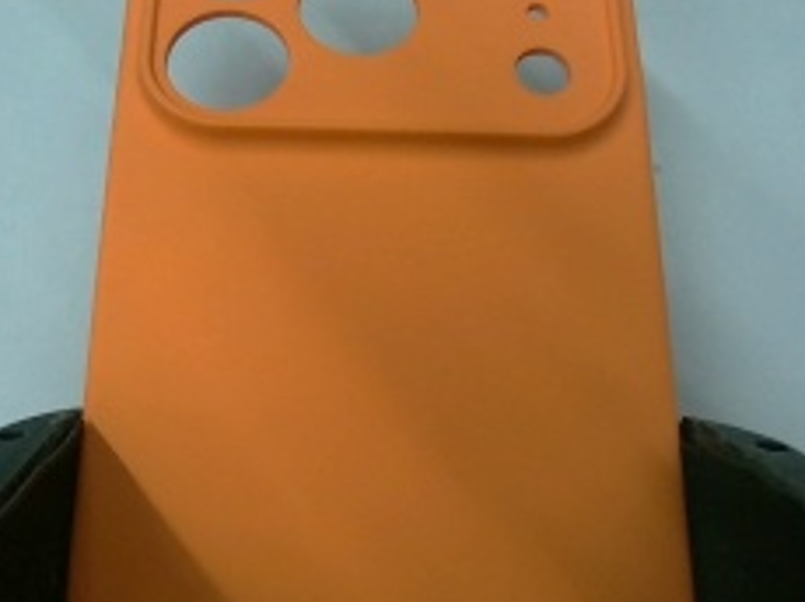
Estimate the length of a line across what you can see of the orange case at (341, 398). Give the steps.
Physical size ≈ 6.5 cm
Opposite edges: (89, 398), (673, 398)
Size in the image = 673 - 89 = 584 px
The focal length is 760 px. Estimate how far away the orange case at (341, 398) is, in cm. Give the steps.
Distance = focal length · physical size / size in the image = 760 · 6.5 / 584 = 8.5 cm
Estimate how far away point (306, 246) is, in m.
0.088
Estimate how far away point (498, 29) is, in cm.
9.5
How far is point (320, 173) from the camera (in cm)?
9.0
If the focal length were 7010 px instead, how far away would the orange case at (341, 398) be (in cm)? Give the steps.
Distance = focal length · physical size / size in the image = 7010 · 6.5 / 584 = 78.0 cm
